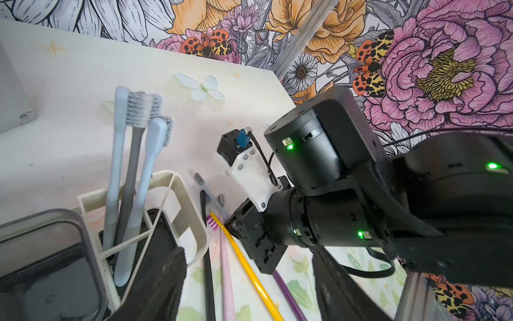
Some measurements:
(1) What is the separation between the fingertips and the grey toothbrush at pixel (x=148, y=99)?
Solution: 3.8 inches.
